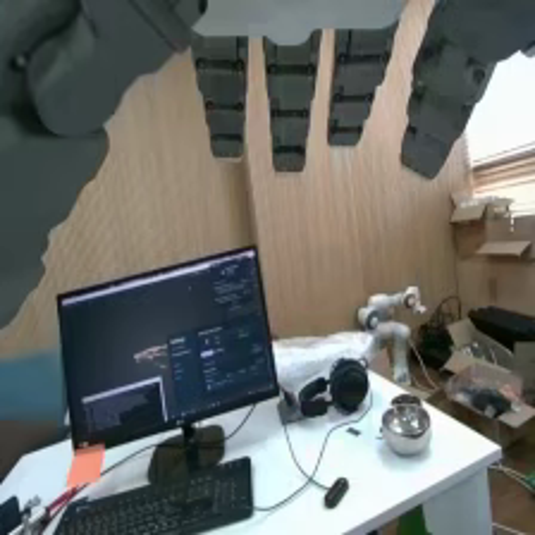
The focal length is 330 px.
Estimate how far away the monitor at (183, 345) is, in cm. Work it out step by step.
Actual size ≈ 53.1 cm
Edges: (65, 375), (266, 325)
Size in pixels = √((266 - 65)² + (375 - 325)²) = 207 px
Depth = focal length · actual size / size in pixels = 330 · 53.1 / 207 = 84.7 cm
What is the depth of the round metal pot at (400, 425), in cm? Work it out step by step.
Actual size ≈ 10.5 cm
Edges: (383, 425), (431, 425)
Size in pixels = 431 - 383 = 48 px
Depth = focal length · actual size / size in pixels = 330 · 10.5 / 48 = 72.2 cm
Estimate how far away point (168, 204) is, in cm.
246.6
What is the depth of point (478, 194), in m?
3.236
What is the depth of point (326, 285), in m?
2.692
